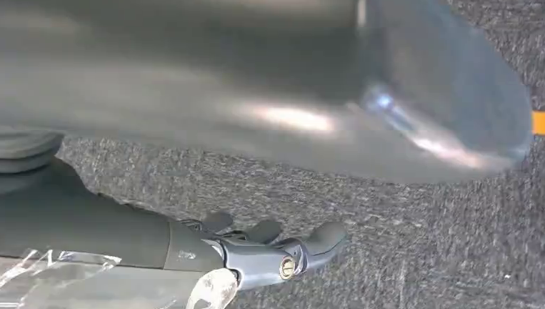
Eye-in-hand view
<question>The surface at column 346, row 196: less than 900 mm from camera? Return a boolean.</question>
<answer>true</answer>
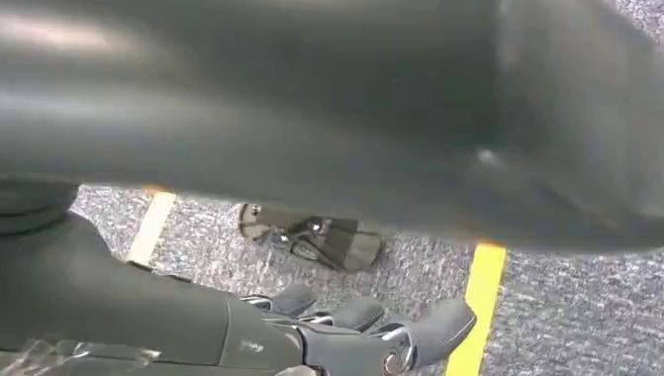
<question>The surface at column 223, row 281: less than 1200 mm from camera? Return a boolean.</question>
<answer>true</answer>
